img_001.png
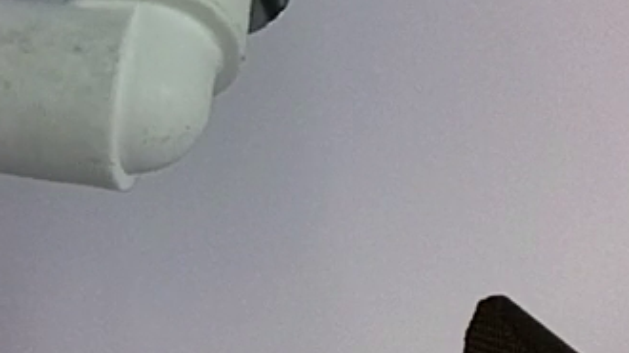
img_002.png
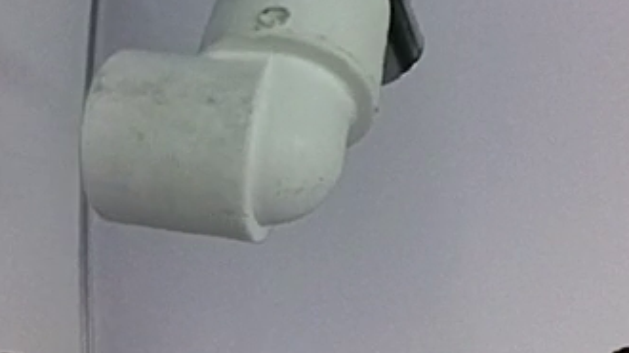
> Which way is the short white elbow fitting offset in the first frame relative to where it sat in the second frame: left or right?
left
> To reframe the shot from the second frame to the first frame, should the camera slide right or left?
right
